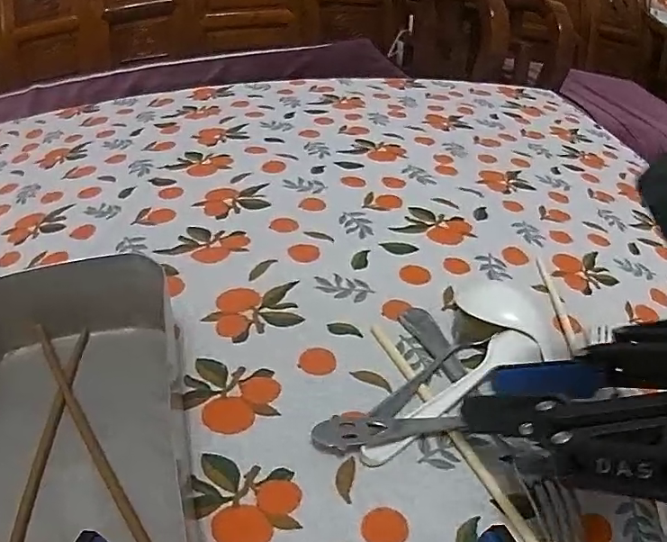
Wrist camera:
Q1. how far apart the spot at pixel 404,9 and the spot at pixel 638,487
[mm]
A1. Just about 1239mm.

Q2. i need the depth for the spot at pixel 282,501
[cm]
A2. Close to 23.4cm.

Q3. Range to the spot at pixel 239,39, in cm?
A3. 122.7cm or so.

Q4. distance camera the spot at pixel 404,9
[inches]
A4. 46.7in, roughly.

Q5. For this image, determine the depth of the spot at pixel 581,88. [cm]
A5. Maybe 116.4cm.

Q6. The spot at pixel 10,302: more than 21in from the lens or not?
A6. No

